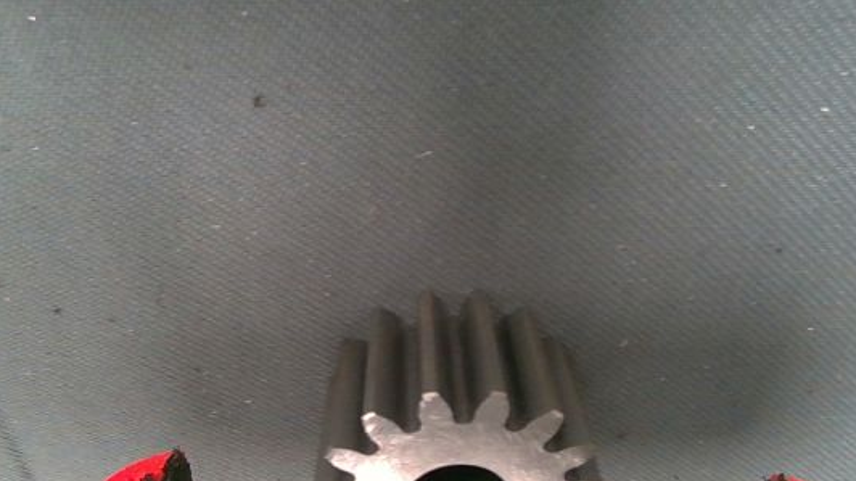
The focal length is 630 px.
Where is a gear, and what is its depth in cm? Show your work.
Position in the image: (457, 459)
Edge pixels: (319, 469), (580, 406)
Apparent size = sqrt((580 - 319)^2 + (469 - 406)^2) = 268 px
Real size ≈ 3.8 cm
Depth = focal length * real size / apparent size = 630 * 3.8 / 268 = 8.9 cm
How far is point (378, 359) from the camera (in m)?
0.09
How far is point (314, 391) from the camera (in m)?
0.11
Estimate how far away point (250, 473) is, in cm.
12.0
